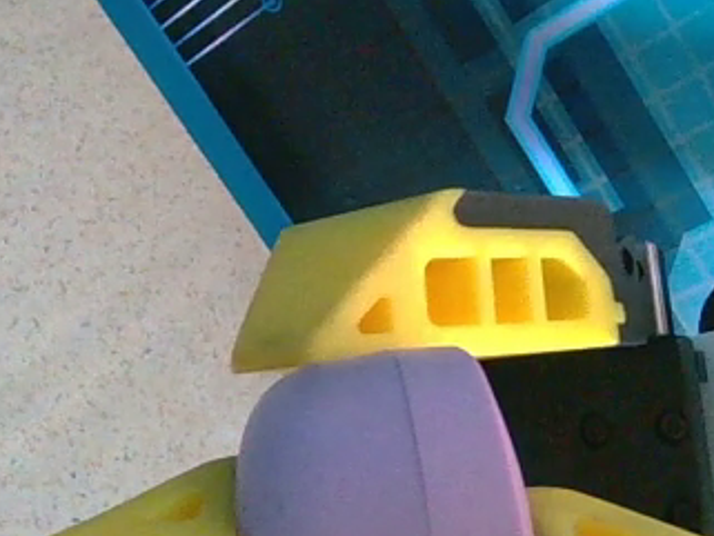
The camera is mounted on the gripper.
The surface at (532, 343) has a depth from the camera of 5.4 inches.
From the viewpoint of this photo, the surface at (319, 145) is 28.1 inches away.
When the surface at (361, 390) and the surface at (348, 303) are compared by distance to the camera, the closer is the surface at (361, 390).
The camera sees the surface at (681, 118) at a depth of 24.2 inches.
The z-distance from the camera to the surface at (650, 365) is 6.3 inches.
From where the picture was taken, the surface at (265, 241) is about 27.4 inches away.
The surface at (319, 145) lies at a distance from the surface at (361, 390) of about 25.2 inches.
